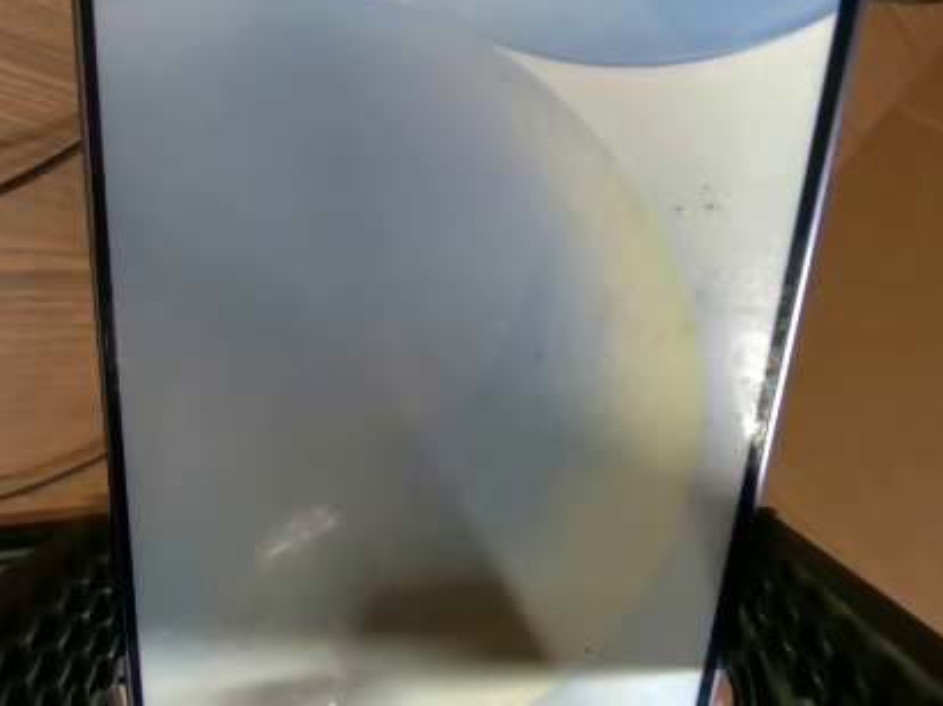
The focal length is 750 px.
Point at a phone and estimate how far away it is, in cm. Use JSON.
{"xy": [460, 95], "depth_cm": 7.1}
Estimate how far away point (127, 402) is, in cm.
7.9
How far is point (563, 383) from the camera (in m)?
0.082
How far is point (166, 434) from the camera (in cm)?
8.0
